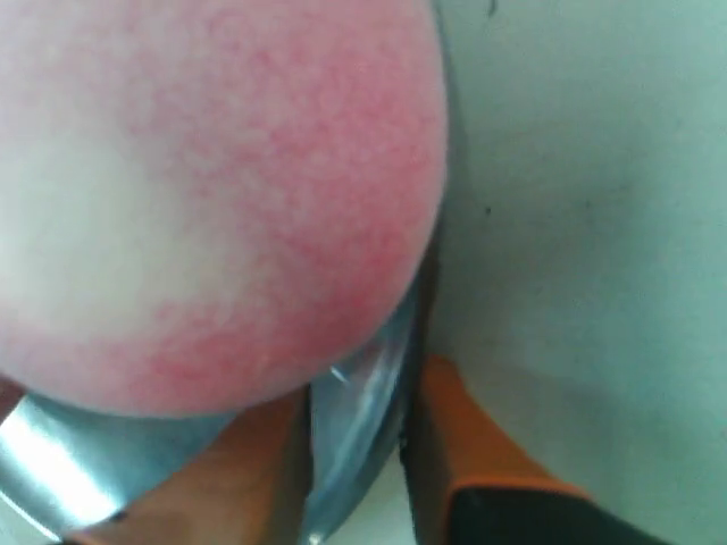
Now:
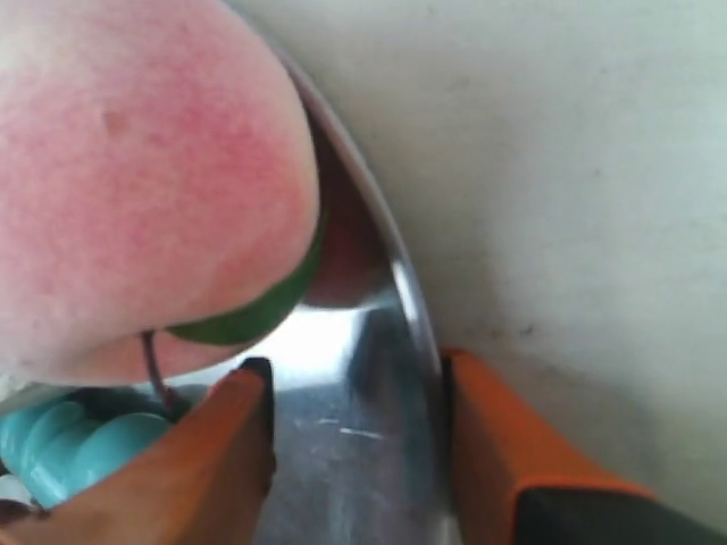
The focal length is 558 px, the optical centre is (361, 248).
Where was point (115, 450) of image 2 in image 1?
out of view
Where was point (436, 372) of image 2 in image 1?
moved
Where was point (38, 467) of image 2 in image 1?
out of view
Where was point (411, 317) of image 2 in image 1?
moved
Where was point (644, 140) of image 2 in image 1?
out of view
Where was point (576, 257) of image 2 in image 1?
out of view
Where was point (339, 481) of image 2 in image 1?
out of view
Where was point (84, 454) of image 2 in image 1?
out of view
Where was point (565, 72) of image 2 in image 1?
out of view
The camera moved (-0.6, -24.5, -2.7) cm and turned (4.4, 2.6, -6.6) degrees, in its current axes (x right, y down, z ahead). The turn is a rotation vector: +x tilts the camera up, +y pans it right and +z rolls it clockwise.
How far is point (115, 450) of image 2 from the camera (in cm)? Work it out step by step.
In image 1: out of view, so can't triangulate
Estimated depth ≈ 14.1 cm
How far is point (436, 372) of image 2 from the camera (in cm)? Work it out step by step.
In image 1: it moved, so can't triangulate
Estimated depth ≈ 11.4 cm
